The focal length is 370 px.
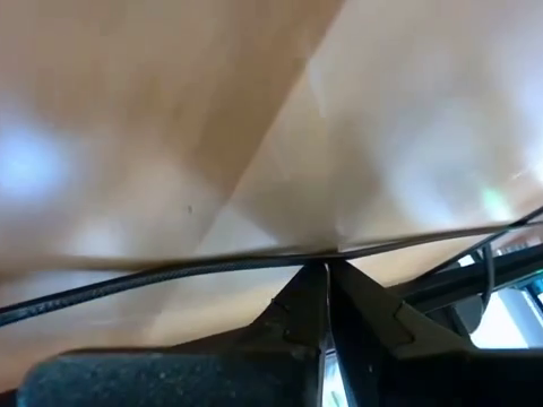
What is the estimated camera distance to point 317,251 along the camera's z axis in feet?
0.349

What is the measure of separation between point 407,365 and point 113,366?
0.038 metres

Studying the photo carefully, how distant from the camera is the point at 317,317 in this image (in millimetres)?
67

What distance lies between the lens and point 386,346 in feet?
0.188

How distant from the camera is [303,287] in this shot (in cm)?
8.0

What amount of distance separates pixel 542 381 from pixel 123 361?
39mm

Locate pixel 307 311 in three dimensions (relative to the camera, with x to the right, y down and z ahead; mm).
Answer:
(7, 20, 69)

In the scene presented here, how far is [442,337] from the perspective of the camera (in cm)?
5.9

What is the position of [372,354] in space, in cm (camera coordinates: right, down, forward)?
(1.8, 2.7, 6.3)

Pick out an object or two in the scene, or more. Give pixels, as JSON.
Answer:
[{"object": "thin black zip tie", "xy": [153, 277]}]

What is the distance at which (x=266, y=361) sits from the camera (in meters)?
0.034

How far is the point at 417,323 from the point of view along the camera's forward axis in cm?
6.3

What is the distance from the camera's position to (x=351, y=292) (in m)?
0.078
